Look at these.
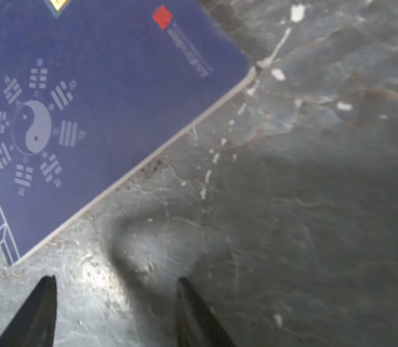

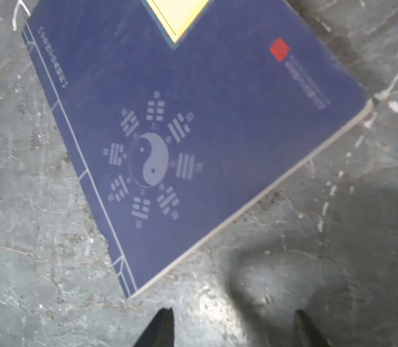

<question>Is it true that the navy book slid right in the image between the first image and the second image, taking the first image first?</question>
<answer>Yes</answer>
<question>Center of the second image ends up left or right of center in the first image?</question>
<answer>Left</answer>
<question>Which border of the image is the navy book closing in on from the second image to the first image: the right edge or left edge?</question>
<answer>Left edge</answer>
